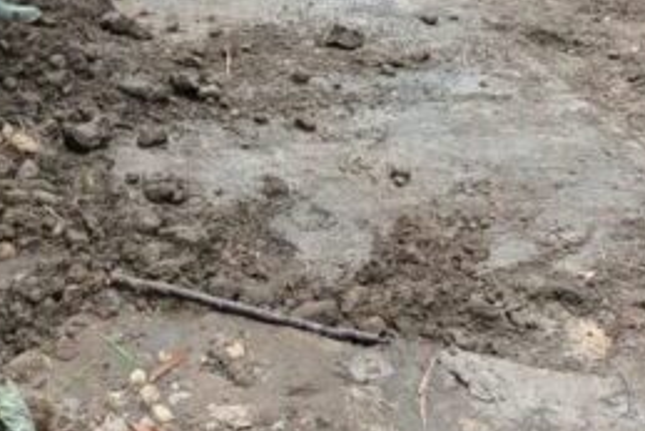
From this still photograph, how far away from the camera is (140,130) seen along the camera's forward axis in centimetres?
324

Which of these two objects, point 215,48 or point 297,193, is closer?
point 297,193

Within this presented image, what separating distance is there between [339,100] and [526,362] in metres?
1.16

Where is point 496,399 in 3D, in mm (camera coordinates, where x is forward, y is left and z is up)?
(2519, -336, -357)

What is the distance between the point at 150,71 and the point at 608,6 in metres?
1.72

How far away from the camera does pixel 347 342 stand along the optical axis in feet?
8.52

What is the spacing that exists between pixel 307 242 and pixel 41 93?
0.92 m

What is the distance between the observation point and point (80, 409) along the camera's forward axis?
235 cm

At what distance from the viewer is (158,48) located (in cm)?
371

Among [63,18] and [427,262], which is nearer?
[427,262]

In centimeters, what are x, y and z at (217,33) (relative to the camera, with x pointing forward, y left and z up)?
(385, 32, 57)

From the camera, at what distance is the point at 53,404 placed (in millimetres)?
2337

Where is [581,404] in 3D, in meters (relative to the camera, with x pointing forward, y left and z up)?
(2.54, -0.50, -0.37)

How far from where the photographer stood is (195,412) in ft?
7.80

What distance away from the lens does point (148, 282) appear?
2.65m

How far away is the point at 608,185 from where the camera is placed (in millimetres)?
3279

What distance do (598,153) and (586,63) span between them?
2.02ft

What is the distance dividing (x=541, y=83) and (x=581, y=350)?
4.20ft

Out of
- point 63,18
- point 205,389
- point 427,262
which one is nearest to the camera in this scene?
point 205,389

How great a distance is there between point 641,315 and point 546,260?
0.82 feet

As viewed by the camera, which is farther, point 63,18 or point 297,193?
point 63,18

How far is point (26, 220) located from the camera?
2.76m

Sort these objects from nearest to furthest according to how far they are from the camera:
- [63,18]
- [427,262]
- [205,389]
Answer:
[205,389] < [427,262] < [63,18]
